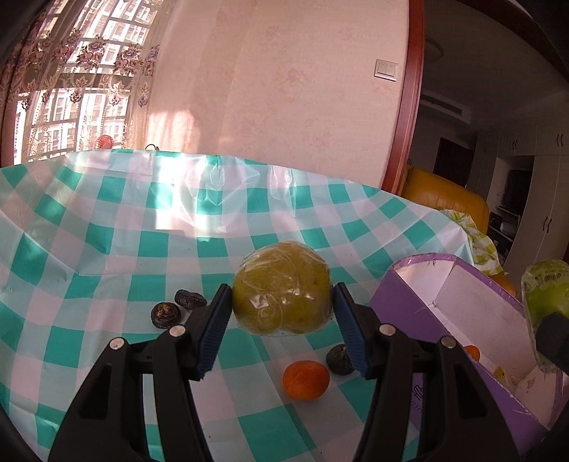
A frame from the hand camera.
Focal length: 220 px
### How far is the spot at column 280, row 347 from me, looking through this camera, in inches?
9.3 in

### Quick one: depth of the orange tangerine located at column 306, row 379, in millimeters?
165 mm

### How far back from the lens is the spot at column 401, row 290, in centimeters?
19.6 cm

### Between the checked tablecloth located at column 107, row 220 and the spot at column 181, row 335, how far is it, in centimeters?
38.8 cm

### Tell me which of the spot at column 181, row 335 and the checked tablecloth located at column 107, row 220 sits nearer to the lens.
The spot at column 181, row 335

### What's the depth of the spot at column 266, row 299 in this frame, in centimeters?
10.2 cm

